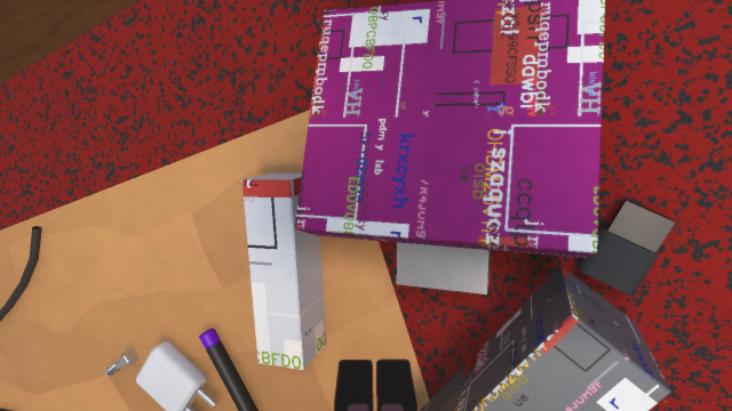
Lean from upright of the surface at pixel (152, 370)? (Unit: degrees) About 90 degrees.
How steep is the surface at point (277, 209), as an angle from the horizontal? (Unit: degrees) About 0 degrees.
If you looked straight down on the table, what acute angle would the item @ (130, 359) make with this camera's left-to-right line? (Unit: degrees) About 36 degrees.
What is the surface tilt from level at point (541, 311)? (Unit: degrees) About 90 degrees.
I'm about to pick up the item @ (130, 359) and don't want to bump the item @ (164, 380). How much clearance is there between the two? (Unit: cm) About 1.0 centimetres.
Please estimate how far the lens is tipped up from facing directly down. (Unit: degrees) About 22 degrees.
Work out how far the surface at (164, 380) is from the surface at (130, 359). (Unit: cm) About 3.8 centimetres.
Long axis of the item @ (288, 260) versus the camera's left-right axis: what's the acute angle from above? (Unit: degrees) About 88 degrees.
